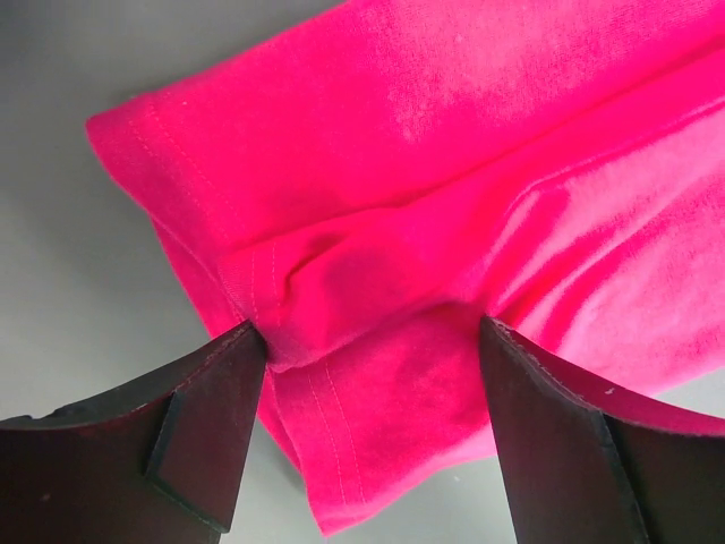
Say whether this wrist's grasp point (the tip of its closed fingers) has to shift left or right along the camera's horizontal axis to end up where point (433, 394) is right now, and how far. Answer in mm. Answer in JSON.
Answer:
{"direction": "right", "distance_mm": 21}

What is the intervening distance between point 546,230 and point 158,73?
123 millimetres

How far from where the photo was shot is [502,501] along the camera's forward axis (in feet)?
0.676

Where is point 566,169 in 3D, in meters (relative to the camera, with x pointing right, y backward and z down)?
(0.055, -0.123, -0.029)

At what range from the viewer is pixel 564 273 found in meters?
0.135

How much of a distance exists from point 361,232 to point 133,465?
8.4cm

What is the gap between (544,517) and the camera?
92 millimetres

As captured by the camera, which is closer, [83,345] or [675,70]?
[675,70]

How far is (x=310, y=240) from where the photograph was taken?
0.443 feet

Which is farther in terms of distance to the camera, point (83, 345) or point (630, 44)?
point (83, 345)

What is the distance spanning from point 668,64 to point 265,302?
0.133 metres

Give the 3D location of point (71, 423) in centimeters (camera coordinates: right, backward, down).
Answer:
(-4.2, -6.2, 2.1)

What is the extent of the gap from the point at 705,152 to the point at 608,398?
0.291 feet

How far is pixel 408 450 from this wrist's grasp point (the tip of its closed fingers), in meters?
0.046

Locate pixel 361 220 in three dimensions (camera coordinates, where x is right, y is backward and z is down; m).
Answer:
(-0.002, -0.133, -0.016)

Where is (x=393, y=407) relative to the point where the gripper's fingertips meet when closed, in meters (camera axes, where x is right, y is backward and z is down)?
(0.008, -0.002, 0.027)

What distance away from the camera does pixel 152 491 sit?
0.243 feet

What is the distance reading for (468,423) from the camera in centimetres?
15.2

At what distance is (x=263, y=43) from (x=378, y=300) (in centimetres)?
8.0

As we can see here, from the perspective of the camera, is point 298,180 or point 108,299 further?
point 108,299

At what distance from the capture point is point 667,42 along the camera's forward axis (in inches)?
4.69

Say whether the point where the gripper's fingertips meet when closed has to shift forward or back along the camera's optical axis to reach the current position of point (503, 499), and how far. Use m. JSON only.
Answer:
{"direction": "forward", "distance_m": 0.056}

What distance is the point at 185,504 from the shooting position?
0.284 ft

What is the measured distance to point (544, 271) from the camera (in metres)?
0.135

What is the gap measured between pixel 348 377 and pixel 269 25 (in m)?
0.110
